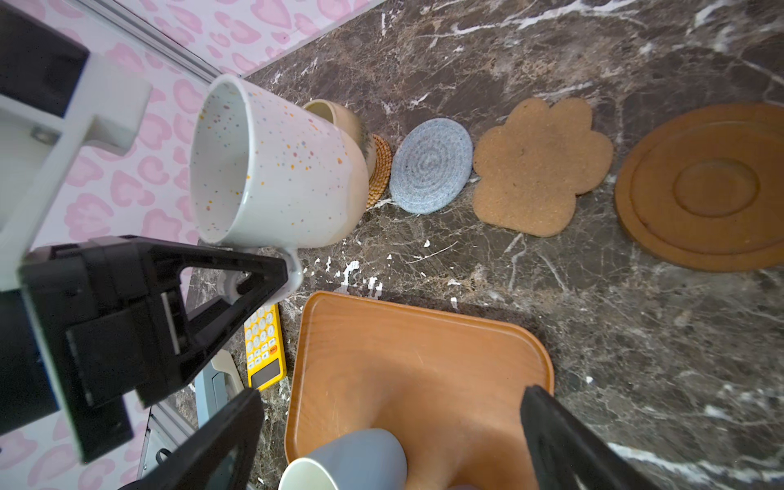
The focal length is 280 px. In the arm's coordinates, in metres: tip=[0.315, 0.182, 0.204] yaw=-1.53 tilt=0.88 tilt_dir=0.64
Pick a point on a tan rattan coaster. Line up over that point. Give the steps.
Tan rattan coaster: pixel (380, 170)
Where the gripper would land: (505, 345)
Gap right in the picture ≈ -0.136 m
Gap up in the picture ≈ 0.200 m
Picture right, in the arm's axes = (cos(yaw), sin(yaw)) = (cos(-1.53), sin(-1.53)) = (0.041, -0.999)
Picture up, in the arm's axes = (-sin(yaw), cos(yaw)) = (0.999, 0.041)
Move = gap right * picture right + gap up * picture up = -0.136 * (0.041, -0.999) + 0.200 * (0.999, 0.041) = (0.194, 0.144) m
New position = tip + move = (0.315, 0.182) + (0.194, 0.144) = (0.509, 0.326) m
Distance to move = sqrt(0.194^2 + 0.144^2) = 0.242 m
Lined up to begin with (within 0.02 m)? 0.242 >= 0.02, so no
